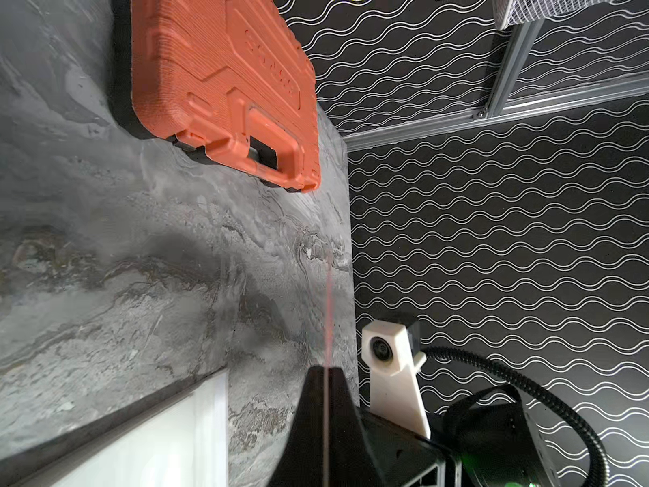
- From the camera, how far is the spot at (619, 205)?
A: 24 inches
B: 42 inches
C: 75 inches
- A
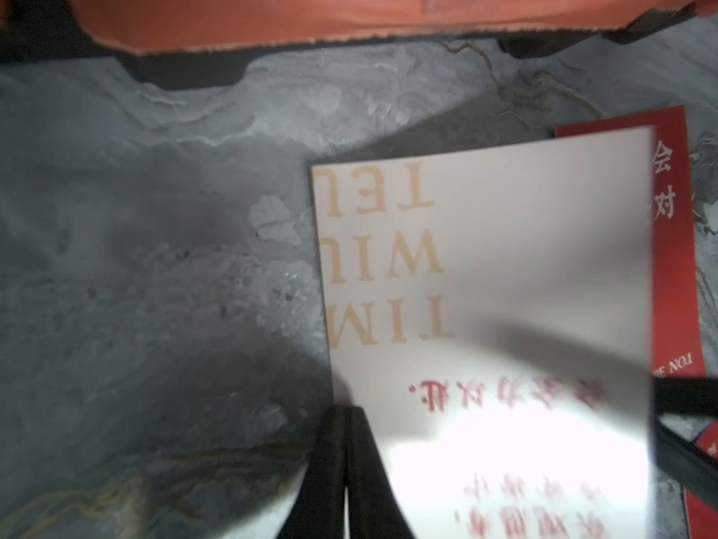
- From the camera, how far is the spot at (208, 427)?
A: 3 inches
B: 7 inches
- A
